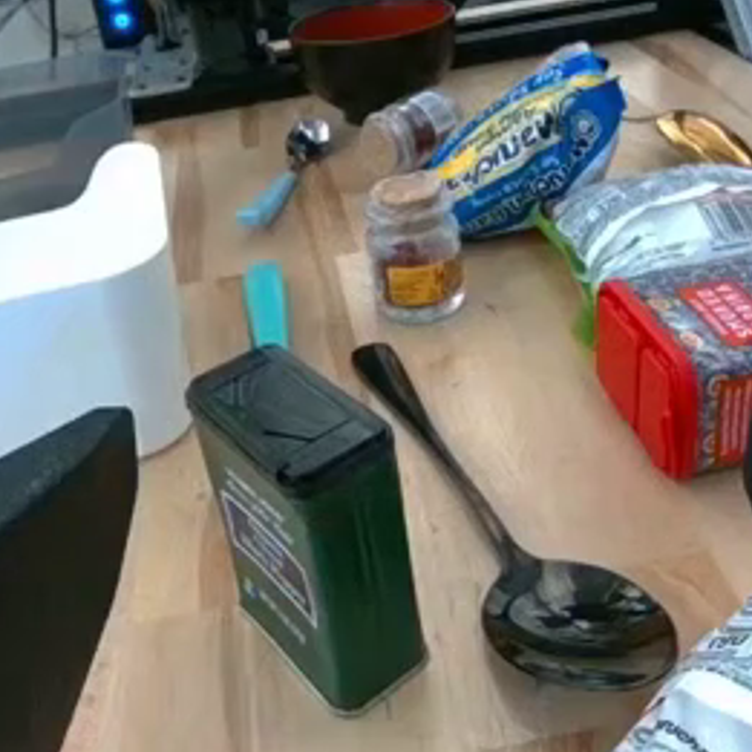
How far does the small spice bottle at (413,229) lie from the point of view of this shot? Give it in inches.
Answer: Approximately 15.7 in.
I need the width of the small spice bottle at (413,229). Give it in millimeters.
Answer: Approximately 39 mm.
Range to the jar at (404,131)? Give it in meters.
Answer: Approximately 0.550 m.
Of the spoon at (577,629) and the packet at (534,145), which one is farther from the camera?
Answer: The packet.
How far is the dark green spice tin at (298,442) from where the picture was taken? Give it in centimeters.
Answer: Approximately 22.2 cm.
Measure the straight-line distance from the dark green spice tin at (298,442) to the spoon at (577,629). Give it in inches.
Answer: Approximately 3.7 in.
